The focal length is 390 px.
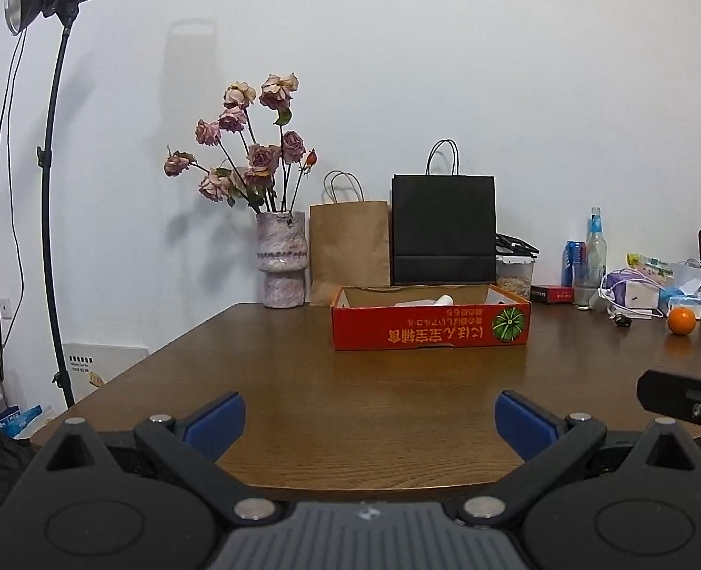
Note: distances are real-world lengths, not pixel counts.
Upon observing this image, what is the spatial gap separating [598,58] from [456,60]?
19.04 inches

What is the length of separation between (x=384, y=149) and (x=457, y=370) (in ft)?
2.262

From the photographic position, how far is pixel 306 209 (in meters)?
1.041

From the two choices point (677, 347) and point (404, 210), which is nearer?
point (677, 347)

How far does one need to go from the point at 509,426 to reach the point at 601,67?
1296mm

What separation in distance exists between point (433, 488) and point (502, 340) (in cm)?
38.9

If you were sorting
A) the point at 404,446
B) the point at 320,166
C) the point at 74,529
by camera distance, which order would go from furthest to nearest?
1. the point at 320,166
2. the point at 404,446
3. the point at 74,529

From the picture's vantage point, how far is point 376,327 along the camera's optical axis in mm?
602

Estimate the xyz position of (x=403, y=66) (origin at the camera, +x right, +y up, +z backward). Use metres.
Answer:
(0.141, 0.611, -0.966)

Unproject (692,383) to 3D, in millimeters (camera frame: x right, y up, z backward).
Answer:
(137, -39, -110)

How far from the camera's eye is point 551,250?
1006 millimetres

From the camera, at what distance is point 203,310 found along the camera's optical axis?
1109 mm

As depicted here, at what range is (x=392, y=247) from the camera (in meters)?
0.949

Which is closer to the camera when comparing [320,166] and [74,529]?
[74,529]

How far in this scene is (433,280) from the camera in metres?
0.931

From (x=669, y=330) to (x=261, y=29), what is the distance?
4.307ft

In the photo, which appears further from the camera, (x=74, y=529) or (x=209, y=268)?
(x=209, y=268)

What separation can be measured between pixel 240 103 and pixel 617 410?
2.944ft

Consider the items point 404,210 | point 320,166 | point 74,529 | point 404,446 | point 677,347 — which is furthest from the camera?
point 320,166

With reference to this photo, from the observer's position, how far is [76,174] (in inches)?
42.57

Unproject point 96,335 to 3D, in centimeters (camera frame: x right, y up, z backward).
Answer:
(-88.8, -16.7, -115.4)

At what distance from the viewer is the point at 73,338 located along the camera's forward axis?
1164 mm

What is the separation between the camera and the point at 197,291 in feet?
3.618
